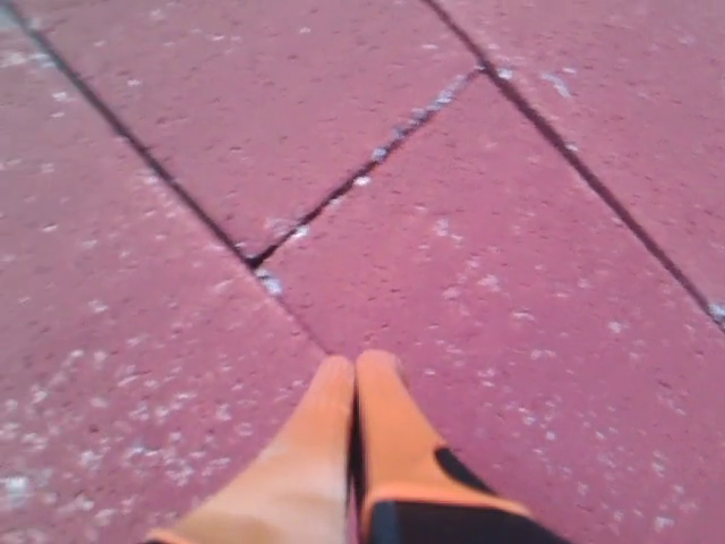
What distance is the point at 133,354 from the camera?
0.170 m

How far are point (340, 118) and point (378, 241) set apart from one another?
1.82 inches

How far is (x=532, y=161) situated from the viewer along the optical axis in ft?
0.682

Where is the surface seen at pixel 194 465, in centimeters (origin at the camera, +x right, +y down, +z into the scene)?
(-5.0, 6.6, 16.9)

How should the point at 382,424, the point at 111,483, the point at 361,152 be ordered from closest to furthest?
the point at 382,424
the point at 111,483
the point at 361,152

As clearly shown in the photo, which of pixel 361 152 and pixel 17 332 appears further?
pixel 361 152

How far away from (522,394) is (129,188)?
0.483ft

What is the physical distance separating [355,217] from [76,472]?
0.375 feet

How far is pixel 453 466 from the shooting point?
7.7cm

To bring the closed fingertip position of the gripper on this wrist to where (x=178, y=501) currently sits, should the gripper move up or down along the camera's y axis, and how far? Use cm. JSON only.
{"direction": "down", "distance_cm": 4.4}

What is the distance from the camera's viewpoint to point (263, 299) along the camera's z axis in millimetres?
180

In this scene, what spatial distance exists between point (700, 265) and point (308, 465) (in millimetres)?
191

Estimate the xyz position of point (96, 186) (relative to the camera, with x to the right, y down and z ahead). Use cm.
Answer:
(-8.3, -1.9, 17.7)

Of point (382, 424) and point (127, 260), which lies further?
point (127, 260)

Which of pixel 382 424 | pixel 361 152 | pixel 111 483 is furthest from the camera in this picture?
pixel 361 152

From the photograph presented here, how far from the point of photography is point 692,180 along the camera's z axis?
0.216 m

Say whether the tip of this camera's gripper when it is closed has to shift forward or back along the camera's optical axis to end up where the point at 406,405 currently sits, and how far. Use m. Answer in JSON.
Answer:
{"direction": "back", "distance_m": 0.027}

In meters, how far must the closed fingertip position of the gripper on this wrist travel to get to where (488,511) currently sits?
0.057

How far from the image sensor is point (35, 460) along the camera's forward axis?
163 mm

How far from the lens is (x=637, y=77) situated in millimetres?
221

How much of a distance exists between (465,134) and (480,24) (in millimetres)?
45

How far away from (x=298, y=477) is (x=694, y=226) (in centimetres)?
19.8

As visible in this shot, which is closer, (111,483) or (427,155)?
(111,483)

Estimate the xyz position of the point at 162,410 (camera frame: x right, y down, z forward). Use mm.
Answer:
(-60, 50, 170)

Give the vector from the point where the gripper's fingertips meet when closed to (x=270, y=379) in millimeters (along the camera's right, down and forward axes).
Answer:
(-28, 10, 56)

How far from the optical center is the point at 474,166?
0.668 ft

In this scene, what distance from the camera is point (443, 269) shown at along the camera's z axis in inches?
7.68
